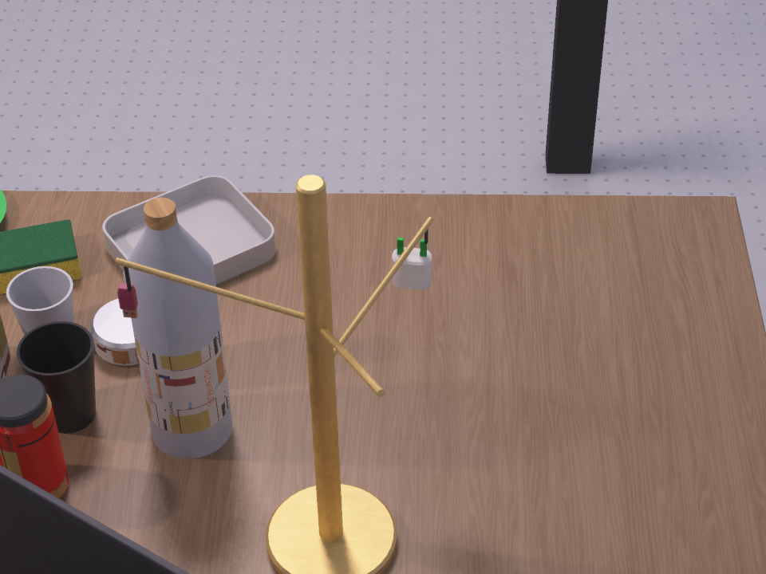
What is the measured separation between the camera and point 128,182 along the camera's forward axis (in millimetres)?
3044

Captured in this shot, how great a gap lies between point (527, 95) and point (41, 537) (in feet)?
6.931

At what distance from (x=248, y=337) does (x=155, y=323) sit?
0.907ft

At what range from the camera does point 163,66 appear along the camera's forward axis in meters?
3.339

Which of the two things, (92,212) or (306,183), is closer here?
(306,183)

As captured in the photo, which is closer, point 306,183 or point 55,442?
point 306,183

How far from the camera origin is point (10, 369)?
5.639ft

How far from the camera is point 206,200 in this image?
1929 millimetres

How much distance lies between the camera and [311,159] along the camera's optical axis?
3091mm

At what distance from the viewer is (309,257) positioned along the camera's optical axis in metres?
1.259

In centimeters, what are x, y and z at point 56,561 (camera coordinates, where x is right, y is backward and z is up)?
(-28.4, -132.1, -23.9)

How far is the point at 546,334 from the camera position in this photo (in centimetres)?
174.9

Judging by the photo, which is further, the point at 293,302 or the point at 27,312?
the point at 293,302

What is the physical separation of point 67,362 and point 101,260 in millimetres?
228

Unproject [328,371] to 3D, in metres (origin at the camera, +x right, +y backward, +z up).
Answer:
(-0.049, -1.353, -0.075)

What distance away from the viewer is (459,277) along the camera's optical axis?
1822 mm

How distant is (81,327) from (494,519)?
480 mm
